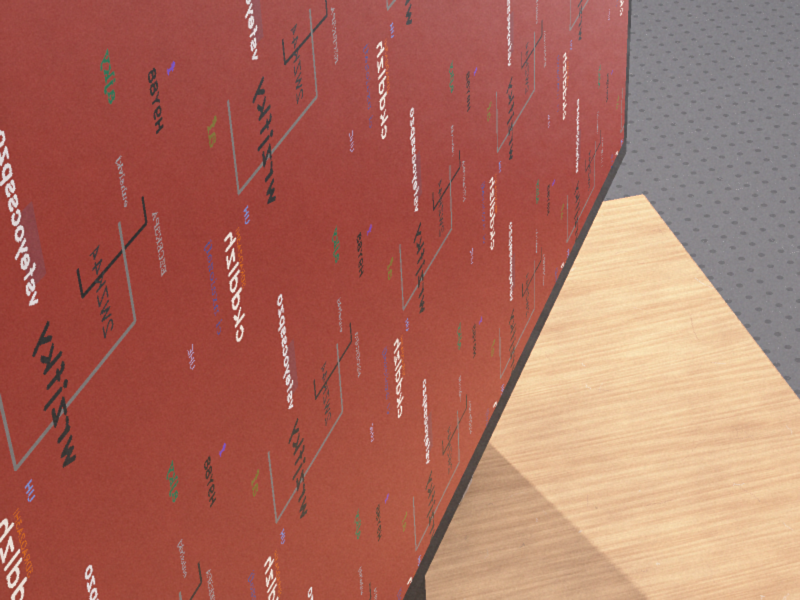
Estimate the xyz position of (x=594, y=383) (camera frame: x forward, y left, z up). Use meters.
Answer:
(0.905, -0.104, -0.045)

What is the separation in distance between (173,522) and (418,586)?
21.7 centimetres

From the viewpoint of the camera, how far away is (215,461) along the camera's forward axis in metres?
0.386

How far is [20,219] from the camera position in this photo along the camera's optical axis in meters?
0.288

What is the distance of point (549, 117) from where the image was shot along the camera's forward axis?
0.645 m

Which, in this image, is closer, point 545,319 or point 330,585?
point 330,585

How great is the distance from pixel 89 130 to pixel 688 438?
60.3 cm

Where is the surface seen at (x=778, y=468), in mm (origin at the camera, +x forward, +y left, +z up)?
(842, -188, -84)

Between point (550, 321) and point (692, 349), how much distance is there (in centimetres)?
8.2

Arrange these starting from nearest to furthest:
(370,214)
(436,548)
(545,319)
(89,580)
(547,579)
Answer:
(89,580) < (370,214) < (436,548) < (545,319) < (547,579)

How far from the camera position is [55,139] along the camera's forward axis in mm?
295

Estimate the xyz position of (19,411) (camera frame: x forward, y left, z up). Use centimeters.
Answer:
(29.8, 6.7, -2.0)

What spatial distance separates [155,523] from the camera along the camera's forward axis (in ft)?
1.181

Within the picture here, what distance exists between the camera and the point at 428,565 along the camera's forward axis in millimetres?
581

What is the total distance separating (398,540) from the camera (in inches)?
21.21

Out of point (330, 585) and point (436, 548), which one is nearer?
point (330, 585)

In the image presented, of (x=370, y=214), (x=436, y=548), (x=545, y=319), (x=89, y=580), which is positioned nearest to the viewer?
(x=89, y=580)

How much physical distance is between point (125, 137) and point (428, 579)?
50.0 centimetres

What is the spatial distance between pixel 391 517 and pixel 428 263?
80 millimetres

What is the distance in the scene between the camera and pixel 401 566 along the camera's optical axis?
1.794 feet

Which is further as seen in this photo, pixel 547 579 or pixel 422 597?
pixel 547 579

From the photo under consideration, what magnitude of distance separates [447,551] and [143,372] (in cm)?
47.8

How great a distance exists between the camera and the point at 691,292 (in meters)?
0.971
